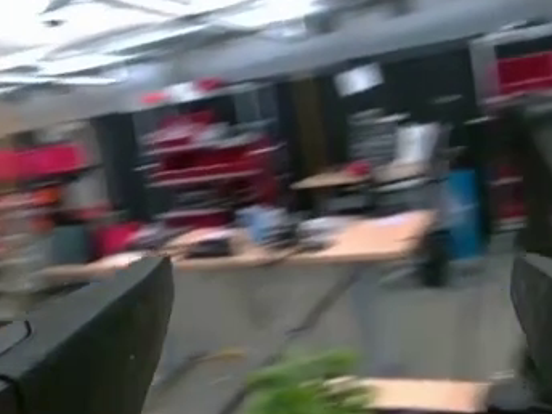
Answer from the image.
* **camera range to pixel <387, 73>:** 4.45 m.
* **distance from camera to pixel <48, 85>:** 4.99 m.
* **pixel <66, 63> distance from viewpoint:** 4.84 m.
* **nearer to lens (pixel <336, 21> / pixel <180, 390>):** Pixel <180, 390>.
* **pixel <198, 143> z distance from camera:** 4.99 m.
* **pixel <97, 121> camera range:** 5.03 m.
